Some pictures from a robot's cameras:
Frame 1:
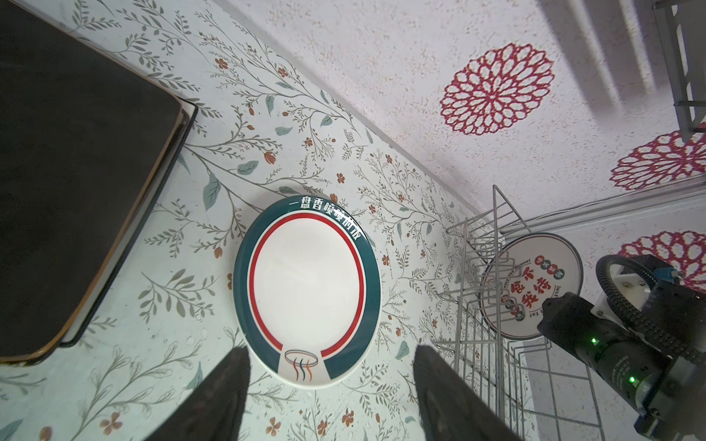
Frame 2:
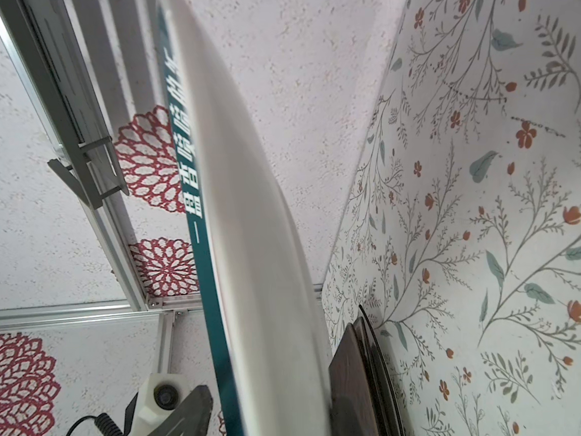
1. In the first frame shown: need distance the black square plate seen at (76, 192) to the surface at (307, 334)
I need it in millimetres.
Straight-line distance, the black square plate seen at (76, 192) to the surface at (307, 334): 236 millimetres.
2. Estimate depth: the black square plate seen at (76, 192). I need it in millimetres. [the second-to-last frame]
The z-distance from the camera to the black square plate seen at (76, 192) is 170 millimetres.
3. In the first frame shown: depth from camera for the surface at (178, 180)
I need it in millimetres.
The z-distance from the camera to the surface at (178, 180) is 250 millimetres.
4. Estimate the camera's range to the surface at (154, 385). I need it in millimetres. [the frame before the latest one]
The surface at (154, 385) lies at roughly 197 millimetres from the camera.
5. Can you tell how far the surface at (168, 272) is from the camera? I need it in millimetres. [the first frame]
The image puts the surface at (168, 272) at a depth of 224 millimetres.
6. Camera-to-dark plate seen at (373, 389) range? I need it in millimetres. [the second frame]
Measured from the camera, the dark plate seen at (373, 389) is 419 millimetres away.
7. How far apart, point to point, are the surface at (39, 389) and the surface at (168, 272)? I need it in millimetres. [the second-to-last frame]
The distance of the surface at (39, 389) from the surface at (168, 272) is about 98 millimetres.
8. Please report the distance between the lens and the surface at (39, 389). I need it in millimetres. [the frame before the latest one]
Along the camera's viewing axis, the surface at (39, 389) is 163 millimetres out.
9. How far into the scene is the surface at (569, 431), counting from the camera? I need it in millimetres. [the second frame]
The estimated depth of the surface at (569, 431) from the camera is 191 millimetres.
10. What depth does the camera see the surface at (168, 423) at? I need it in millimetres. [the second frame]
From the look of it, the surface at (168, 423) is 189 millimetres from the camera.
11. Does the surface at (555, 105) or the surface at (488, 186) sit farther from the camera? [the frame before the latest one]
Between the surface at (488, 186) and the surface at (555, 105), the one that lies farther from the camera is the surface at (488, 186).
